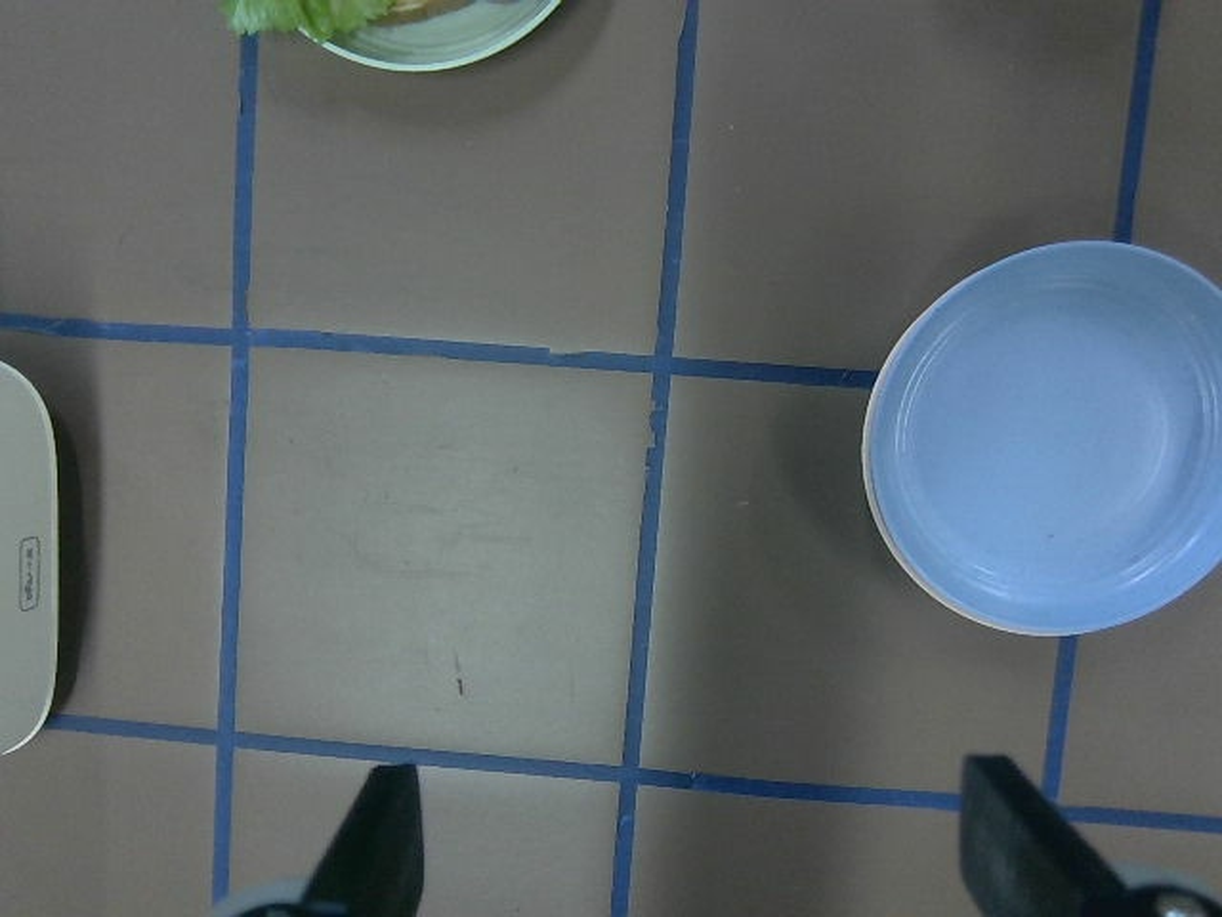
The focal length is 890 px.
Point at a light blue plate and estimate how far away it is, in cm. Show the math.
Position in the image: (1041, 449)
Opposite edges: (1042, 247), (1042, 633)
Size in the image = 633 - 247 = 386 px
Real size: about 20.8 cm
Depth = focal length * real size / size in the image = 890 * 20.8 / 386 = 48.0 cm
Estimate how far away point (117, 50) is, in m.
0.494
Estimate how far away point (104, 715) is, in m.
0.554
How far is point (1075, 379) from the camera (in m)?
0.485
